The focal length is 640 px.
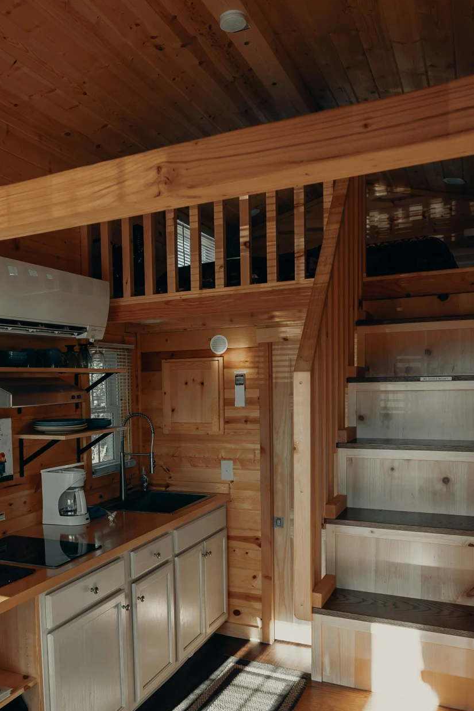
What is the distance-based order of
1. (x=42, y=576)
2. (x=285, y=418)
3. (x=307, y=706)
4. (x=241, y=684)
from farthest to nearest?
(x=285, y=418)
(x=241, y=684)
(x=42, y=576)
(x=307, y=706)

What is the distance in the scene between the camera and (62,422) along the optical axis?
3.21m

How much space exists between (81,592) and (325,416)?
1287 mm

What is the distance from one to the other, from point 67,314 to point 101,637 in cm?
157

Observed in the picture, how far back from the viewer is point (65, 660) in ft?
8.13

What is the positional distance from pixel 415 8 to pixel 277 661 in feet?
11.4

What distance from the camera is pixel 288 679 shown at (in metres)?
3.58

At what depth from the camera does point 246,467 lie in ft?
13.7

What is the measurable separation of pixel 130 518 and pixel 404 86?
9.34 feet

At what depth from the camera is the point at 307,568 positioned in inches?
153

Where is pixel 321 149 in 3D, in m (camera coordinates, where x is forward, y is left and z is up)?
(1.13, -0.13, 0.34)

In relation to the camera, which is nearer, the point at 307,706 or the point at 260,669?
the point at 307,706

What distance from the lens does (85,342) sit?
3.58m

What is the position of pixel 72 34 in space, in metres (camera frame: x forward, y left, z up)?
(2.92, 0.74, 1.40)

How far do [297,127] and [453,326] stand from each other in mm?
1747

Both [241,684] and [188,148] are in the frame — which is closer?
[188,148]

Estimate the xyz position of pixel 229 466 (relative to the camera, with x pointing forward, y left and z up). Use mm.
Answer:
(4206, 57, -744)

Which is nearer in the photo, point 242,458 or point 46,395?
point 46,395

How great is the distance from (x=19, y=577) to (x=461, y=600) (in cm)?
162

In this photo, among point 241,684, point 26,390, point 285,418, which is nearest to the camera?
point 26,390

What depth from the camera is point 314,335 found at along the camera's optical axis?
2287 mm

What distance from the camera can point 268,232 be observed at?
3258mm

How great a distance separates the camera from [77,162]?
3.68 meters
